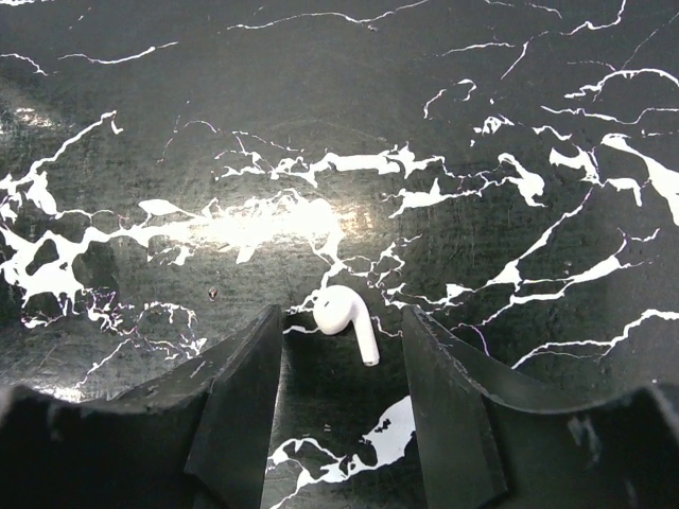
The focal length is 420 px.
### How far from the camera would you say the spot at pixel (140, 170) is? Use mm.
~171 mm

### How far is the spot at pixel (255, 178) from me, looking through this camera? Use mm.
~165 mm

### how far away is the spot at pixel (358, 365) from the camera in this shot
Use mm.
~154 mm

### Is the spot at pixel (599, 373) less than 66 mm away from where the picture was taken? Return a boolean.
false

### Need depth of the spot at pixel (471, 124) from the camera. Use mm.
~156 mm

